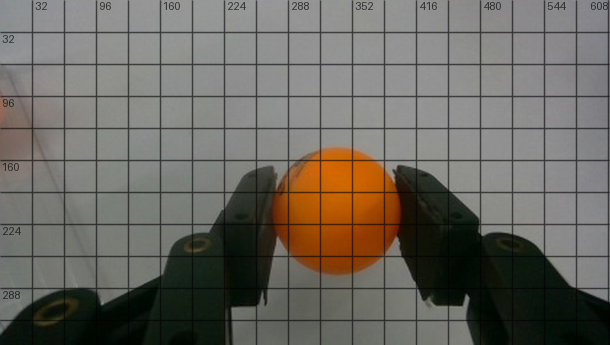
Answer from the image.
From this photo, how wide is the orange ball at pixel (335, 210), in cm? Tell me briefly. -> My estimate is 3.5 cm.
